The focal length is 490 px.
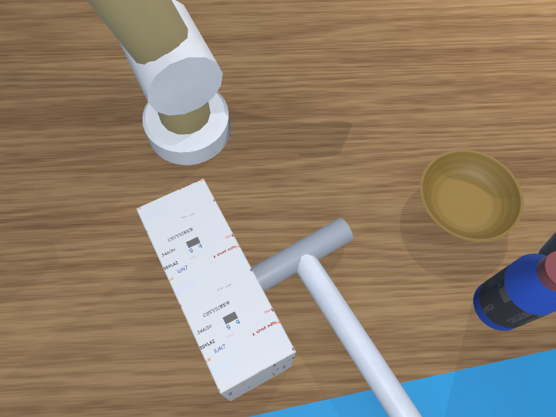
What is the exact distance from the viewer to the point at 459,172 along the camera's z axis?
53.7 centimetres

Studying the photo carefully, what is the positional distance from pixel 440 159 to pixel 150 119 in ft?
1.044

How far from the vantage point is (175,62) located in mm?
404

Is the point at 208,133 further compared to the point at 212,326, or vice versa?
the point at 208,133

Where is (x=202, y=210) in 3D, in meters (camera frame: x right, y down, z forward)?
(-0.064, 0.001, 0.411)

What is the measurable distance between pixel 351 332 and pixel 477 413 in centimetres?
13.5

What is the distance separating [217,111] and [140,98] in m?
0.113

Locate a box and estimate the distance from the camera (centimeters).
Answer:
[217,290], 38.3 centimeters

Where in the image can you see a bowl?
(471, 195)

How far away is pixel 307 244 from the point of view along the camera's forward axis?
0.477 meters

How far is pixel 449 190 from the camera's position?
53.1cm

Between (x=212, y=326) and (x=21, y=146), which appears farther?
(x=21, y=146)

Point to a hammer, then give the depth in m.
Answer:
(337, 310), 0.451 m

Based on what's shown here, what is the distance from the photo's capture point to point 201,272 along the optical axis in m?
0.388

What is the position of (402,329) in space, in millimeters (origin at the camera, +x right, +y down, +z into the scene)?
(121, 117, 471)

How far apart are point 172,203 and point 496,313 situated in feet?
1.010

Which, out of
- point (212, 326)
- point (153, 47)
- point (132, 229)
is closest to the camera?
point (212, 326)

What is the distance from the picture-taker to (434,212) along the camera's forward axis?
513 mm

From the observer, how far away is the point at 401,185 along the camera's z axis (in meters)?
0.537

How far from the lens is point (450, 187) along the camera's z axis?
532 millimetres
